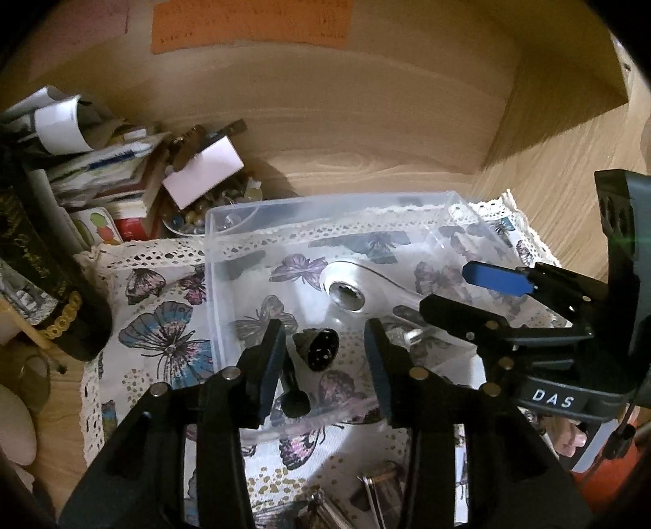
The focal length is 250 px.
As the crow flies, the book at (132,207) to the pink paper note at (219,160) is 3.4 inches.
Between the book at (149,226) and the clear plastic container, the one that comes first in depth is the book.
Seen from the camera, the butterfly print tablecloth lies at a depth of 7.3 inches.
